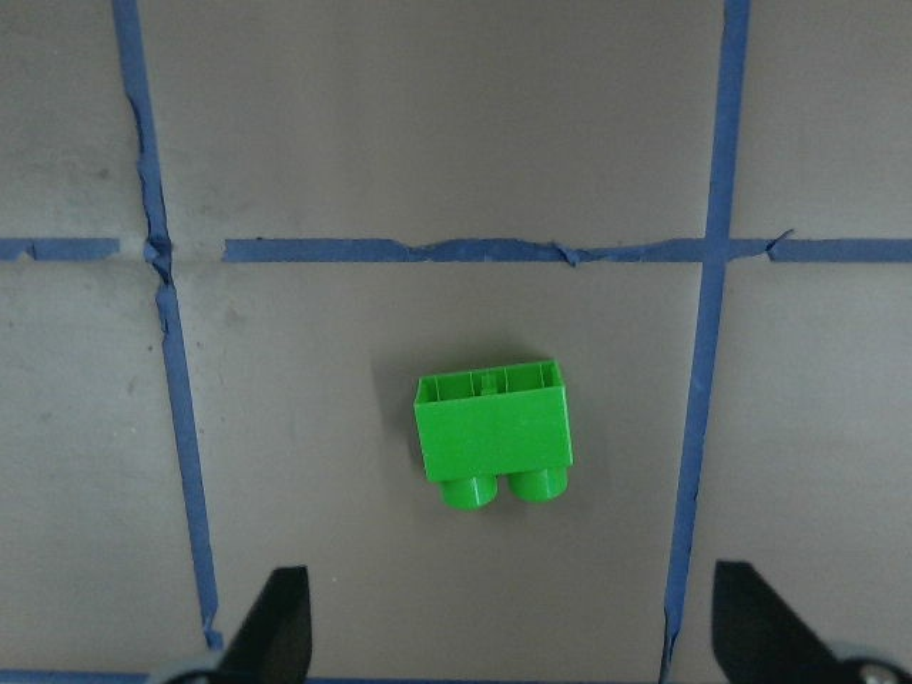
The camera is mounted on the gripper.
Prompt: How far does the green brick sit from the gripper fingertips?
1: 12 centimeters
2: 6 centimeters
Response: 1: 12 centimeters

